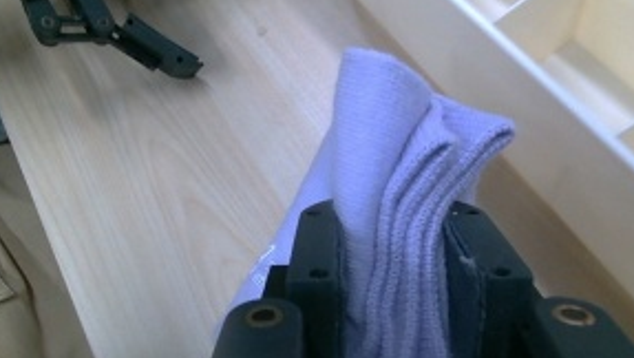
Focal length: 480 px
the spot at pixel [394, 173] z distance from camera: 3.7 in
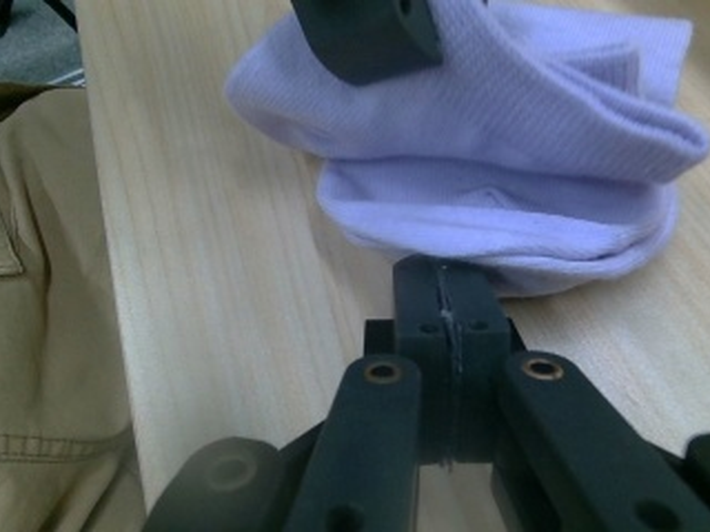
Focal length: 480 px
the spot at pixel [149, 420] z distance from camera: 4.6 in
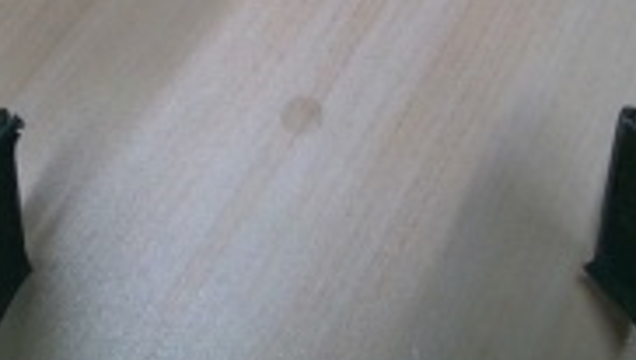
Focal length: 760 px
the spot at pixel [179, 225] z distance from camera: 4.1 in
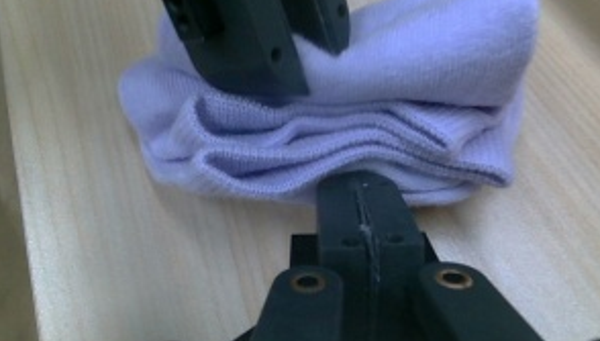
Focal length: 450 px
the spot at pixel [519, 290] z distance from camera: 4.0 in
